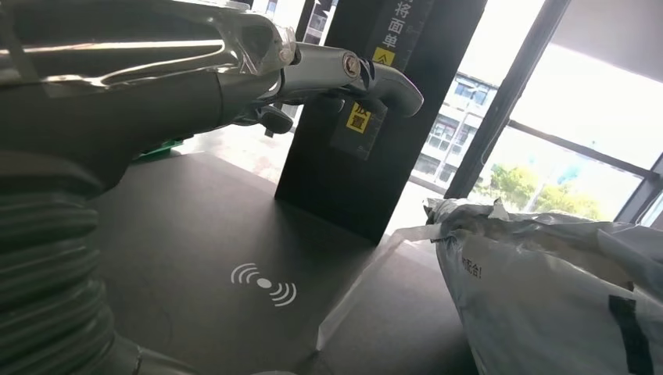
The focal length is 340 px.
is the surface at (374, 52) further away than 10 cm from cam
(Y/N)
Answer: Y.
